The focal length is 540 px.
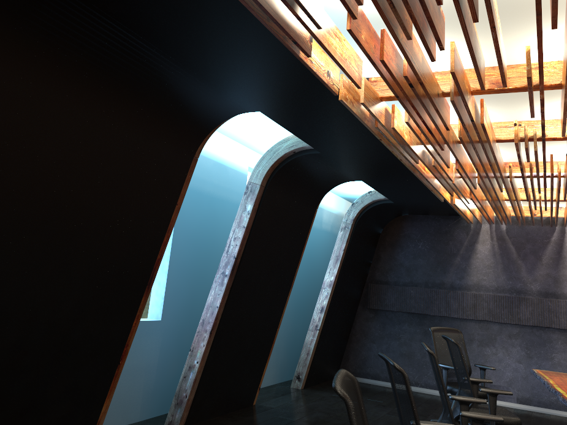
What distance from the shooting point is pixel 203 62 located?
368cm

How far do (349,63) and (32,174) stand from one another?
2.19m

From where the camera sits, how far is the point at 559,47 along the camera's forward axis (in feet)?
13.5

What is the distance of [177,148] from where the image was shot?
4665 millimetres

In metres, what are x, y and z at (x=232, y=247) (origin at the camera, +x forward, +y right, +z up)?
(6.18, -0.58, -0.38)

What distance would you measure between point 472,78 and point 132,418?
4942 mm

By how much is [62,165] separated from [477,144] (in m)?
3.61

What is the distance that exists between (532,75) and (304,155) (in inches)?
115

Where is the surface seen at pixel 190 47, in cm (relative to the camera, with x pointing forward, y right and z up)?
(344, -61, 109)

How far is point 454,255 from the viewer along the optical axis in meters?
9.92

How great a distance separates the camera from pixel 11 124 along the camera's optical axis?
3268mm

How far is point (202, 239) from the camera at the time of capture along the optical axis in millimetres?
7225

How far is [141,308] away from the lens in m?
4.97

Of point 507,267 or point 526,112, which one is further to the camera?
point 507,267

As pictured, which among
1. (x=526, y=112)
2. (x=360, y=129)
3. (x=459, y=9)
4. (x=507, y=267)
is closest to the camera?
(x=459, y=9)

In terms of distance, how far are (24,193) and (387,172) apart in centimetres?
437

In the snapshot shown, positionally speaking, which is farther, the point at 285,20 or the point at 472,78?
the point at 472,78

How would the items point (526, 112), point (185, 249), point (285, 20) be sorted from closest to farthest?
1. point (285, 20)
2. point (526, 112)
3. point (185, 249)

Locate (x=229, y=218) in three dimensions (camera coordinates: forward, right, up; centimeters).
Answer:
(782, -78, -9)

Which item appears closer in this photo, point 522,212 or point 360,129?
point 360,129

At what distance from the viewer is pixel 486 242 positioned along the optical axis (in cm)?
972

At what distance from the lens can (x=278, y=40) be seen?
323 cm

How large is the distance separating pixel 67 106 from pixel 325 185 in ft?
14.0
